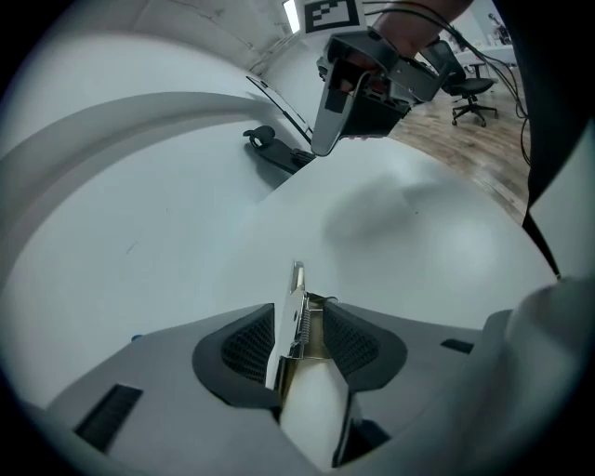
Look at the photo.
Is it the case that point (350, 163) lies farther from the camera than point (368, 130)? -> Yes.
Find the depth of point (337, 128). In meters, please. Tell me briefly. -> Roughly 0.124 m from the viewpoint.
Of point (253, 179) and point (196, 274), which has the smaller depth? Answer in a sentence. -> Point (196, 274) is the nearer one.
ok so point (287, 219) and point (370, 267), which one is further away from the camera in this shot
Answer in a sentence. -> The farther one is point (287, 219).
